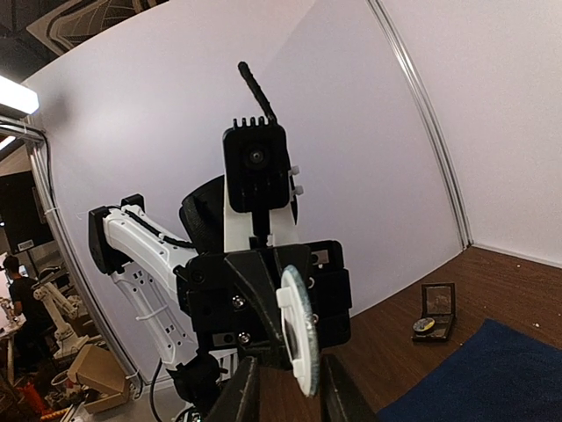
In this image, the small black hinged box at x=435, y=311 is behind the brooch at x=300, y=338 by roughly 44.4 centimeters.
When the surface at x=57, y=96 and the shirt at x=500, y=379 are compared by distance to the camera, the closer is the shirt at x=500, y=379.
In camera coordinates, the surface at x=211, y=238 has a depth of 24.8 centimeters.
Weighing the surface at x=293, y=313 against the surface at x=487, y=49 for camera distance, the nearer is the surface at x=293, y=313.
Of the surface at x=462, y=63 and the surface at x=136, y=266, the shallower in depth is the surface at x=136, y=266.
